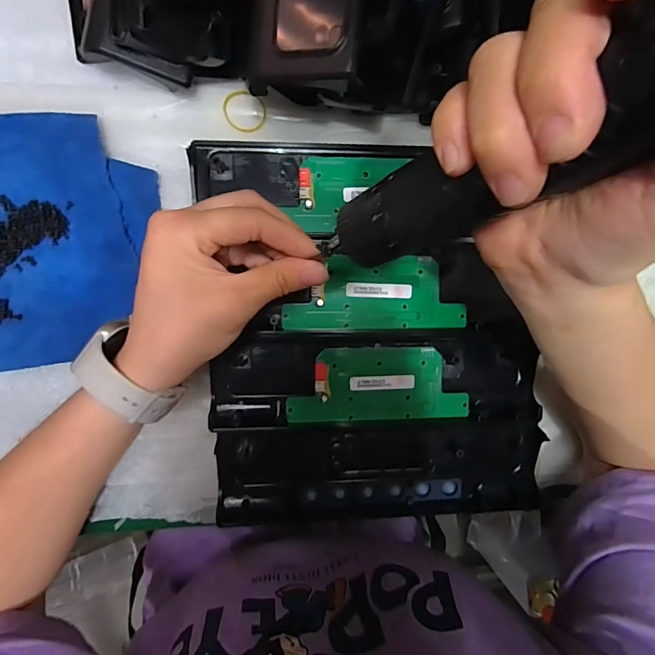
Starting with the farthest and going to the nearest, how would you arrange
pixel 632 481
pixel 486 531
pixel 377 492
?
pixel 486 531, pixel 377 492, pixel 632 481

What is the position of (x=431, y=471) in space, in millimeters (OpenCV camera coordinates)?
(82, 114, 329)

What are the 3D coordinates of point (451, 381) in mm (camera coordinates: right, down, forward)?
(97, 42, 327)

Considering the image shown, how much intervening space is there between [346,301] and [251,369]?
0.088 metres

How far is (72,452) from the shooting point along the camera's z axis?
0.743 ft

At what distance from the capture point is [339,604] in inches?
10.48

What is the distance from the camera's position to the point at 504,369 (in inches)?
13.04

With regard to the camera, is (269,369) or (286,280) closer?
(286,280)

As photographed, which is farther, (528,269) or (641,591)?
(641,591)

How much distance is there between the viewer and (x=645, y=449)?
0.820ft

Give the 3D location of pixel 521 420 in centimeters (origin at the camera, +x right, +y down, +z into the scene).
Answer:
(15.3, 7.4, 32.9)

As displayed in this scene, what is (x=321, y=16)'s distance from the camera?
20.5 centimetres

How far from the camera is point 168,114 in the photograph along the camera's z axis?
11.71 inches

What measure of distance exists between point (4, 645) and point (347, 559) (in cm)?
20.7

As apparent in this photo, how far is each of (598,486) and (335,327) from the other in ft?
0.690

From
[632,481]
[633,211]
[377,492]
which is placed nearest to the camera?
[633,211]

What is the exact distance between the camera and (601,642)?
0.218 metres

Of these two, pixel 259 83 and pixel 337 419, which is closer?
pixel 259 83

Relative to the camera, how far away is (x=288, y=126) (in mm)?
306

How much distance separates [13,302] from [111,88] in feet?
0.538

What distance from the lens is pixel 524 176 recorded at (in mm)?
122

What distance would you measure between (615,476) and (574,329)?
0.158m

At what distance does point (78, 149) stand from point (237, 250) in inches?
5.38
